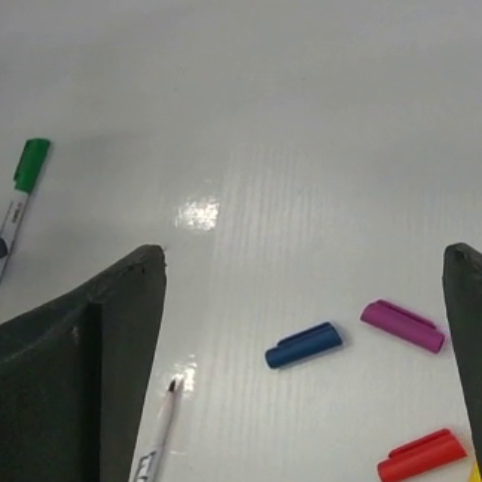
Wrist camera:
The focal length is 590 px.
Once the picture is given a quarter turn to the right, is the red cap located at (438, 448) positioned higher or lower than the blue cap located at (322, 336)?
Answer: lower
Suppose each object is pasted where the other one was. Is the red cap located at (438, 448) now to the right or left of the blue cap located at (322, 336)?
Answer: left
